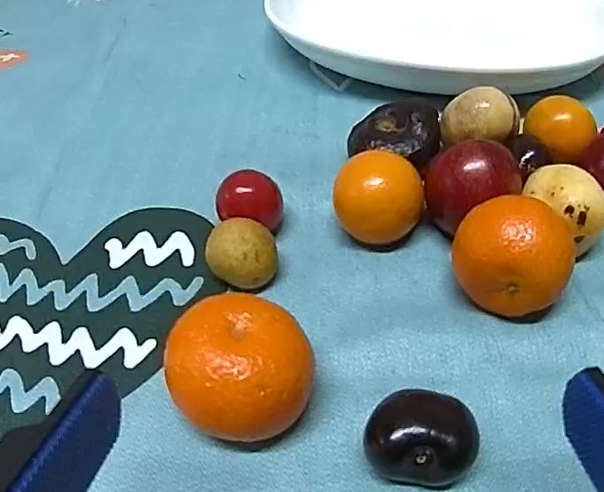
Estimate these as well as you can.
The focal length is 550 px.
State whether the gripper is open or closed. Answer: The gripper is open.
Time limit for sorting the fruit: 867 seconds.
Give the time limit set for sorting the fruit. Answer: 867 seconds
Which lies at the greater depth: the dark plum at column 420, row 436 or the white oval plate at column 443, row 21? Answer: white oval plate
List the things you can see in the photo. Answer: Orange, red, yellowish and dark purple fruits, a white dish, a patterned blue-green cloth and two blue gripper fingers are in view.
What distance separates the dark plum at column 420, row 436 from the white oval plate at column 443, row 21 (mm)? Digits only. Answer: 334
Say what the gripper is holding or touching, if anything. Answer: The gripper isn't holding anything.
